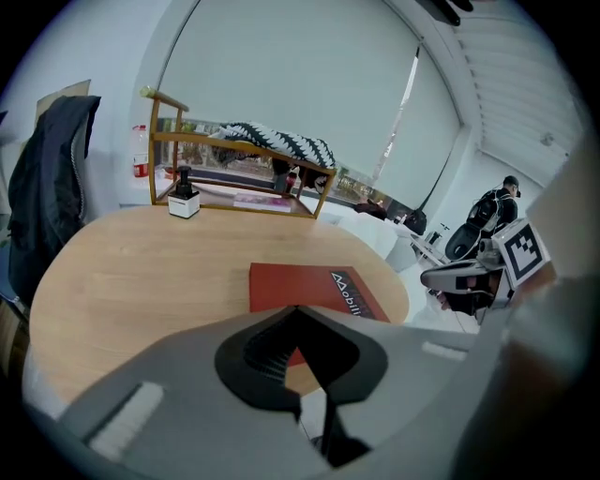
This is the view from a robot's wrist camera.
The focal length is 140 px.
Question: Depth-wise, how much farther is the surface at (404, 156) than the surface at (385, 306)? In cm, please.
Answer: 83.9 cm.

Question: When you look at this photo, can you tell me which of the two, the wooden rack or the surface at (326, 172), is positioned farther away from the camera that took it?
Answer: The wooden rack.

Question: Say the depth of the surface at (243, 262). In cm, please.
Answer: 28.5 cm.

Question: Locate the striped cloth with one point.
Answer: (277, 142)

